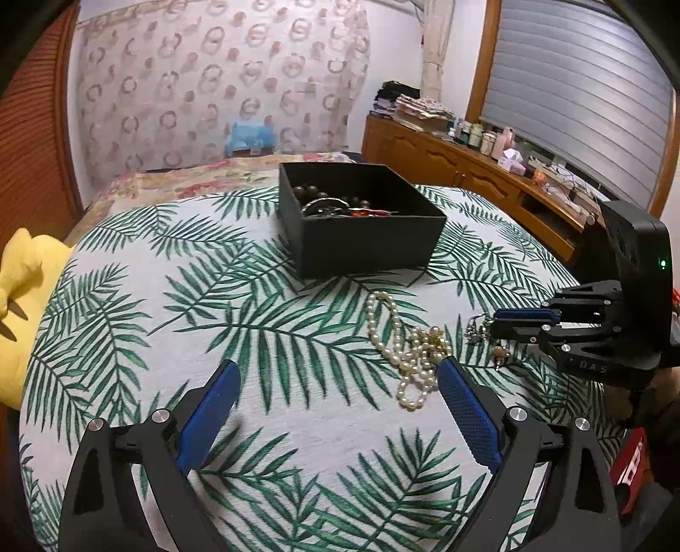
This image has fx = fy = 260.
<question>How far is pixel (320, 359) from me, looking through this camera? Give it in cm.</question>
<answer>16 centimeters</answer>
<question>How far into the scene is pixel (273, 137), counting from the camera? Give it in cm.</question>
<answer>171 centimeters</answer>
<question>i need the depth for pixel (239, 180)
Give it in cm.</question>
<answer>103 centimeters</answer>
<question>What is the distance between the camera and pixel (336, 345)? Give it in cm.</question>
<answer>17 centimeters</answer>
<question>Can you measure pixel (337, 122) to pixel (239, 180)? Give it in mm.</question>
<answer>1271 millimeters</answer>
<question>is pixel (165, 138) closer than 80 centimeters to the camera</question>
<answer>no</answer>
